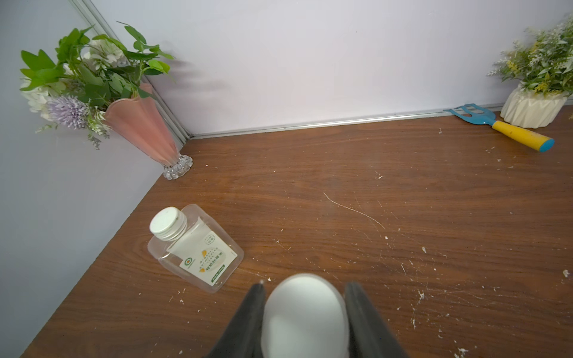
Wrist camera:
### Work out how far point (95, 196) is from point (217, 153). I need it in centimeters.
30.5 centimeters.

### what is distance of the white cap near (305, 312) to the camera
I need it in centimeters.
7.8 centimeters.

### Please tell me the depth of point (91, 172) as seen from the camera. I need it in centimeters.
48.3 centimeters.

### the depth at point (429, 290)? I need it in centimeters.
28.6 centimeters.

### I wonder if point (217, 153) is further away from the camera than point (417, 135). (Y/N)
Y.

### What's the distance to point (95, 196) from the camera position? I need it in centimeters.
49.1 centimeters.

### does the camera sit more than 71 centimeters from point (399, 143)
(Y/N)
N.

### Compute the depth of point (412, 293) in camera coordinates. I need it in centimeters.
28.8 centimeters.

